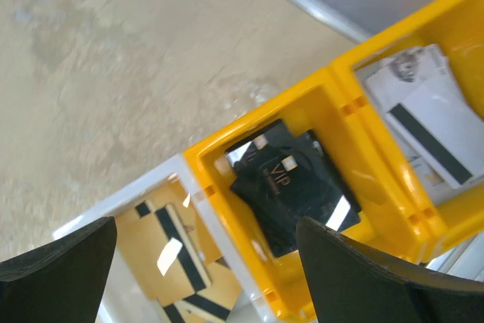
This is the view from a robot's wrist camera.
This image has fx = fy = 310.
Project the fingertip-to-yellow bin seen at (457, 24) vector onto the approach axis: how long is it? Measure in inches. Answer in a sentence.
In the pointing direction, the distance still to close between the jaws and the yellow bin seen at (457, 24) is 6.2in.

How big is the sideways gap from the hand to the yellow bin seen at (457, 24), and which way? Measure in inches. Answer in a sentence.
For the fingers to line up with the yellow bin seen at (457, 24), the hand should shift 7.5in to the right.

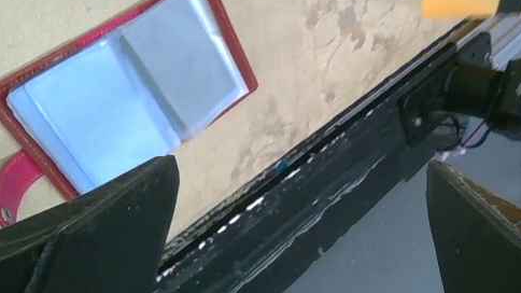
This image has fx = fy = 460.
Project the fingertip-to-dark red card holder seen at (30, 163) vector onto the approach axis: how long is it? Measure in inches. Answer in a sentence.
In the pointing direction, the distance still to close between the jaws and the dark red card holder is 2.8in.

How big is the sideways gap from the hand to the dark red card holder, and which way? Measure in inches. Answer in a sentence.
For the fingers to line up with the dark red card holder, the hand should shift 6.7in to the left.

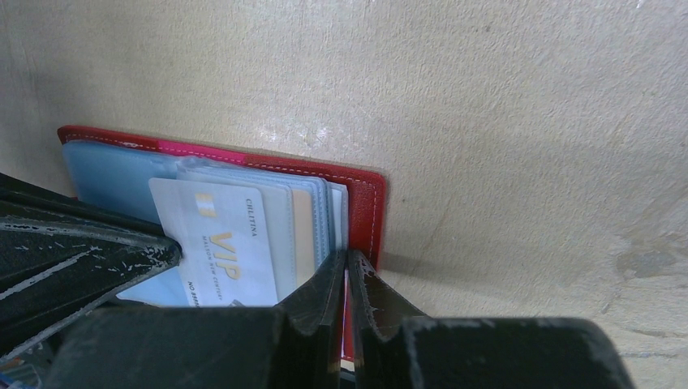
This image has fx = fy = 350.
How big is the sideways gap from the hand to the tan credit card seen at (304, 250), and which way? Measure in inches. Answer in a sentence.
For the fingers to line up with the tan credit card seen at (304, 250), the hand should shift 0.7in to the left.

